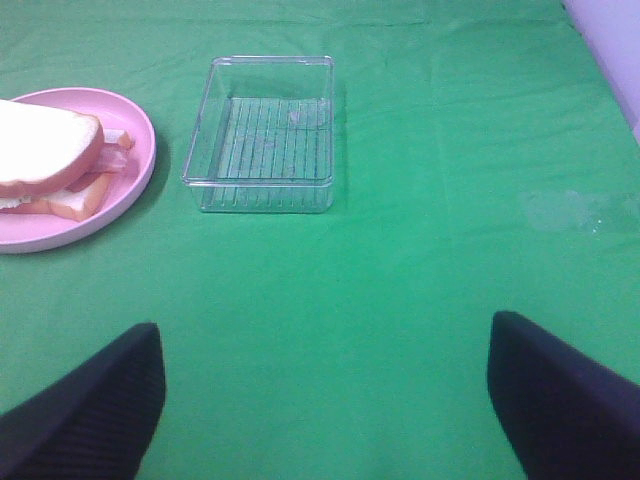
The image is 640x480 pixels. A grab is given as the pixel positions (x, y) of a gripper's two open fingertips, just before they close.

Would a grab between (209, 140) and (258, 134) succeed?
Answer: No

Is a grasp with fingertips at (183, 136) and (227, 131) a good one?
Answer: Yes

